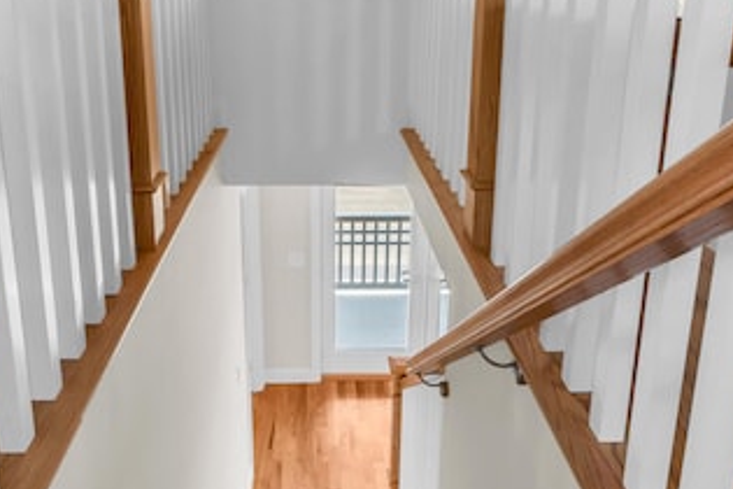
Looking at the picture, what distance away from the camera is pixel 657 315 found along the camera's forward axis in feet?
3.61

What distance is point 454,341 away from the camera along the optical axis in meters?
1.73

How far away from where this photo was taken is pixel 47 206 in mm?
1343

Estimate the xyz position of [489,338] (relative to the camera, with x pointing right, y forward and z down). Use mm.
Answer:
(238, 1476, 178)

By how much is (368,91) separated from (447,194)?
128 centimetres

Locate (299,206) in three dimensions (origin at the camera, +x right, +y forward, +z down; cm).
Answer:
(-58, 598, -34)

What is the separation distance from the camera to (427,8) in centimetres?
298

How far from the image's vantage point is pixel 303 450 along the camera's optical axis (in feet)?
19.0

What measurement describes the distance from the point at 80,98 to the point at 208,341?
206 centimetres

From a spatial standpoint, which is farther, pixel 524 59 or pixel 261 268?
pixel 261 268

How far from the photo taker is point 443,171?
2771mm

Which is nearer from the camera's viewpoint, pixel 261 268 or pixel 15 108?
pixel 15 108

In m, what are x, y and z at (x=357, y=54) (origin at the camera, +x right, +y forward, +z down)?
(-0.05, 3.60, -0.98)

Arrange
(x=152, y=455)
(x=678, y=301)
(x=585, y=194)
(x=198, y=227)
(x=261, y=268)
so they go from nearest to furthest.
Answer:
(x=678, y=301), (x=585, y=194), (x=152, y=455), (x=198, y=227), (x=261, y=268)

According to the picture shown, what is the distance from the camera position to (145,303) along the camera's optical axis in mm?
2065

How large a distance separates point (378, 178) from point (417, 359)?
5.48 ft

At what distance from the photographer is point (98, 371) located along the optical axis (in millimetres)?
1567

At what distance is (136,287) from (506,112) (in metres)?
1.10

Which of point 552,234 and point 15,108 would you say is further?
point 552,234

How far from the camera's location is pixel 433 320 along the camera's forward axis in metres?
4.20

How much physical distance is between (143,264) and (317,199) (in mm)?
3920

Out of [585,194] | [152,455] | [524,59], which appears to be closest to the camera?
[585,194]

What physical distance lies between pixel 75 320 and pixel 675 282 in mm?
1172
